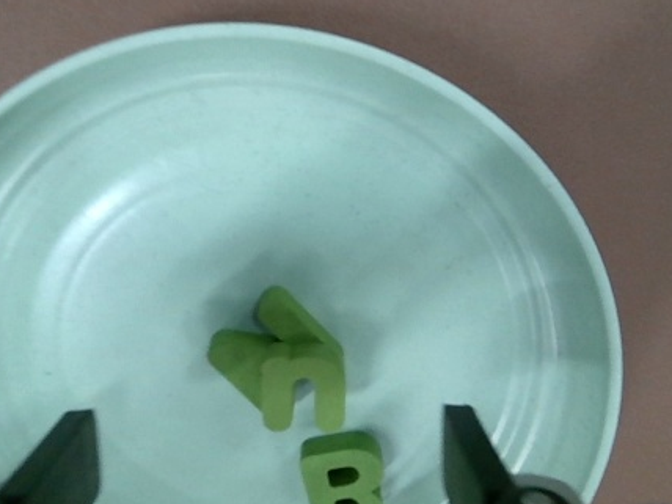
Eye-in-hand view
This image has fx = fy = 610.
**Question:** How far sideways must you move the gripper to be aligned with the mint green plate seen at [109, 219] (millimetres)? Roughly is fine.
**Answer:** left by 47

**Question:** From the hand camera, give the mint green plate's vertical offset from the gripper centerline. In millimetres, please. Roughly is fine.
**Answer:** up by 52

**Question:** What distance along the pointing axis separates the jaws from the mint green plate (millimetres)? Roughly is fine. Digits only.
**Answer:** 14

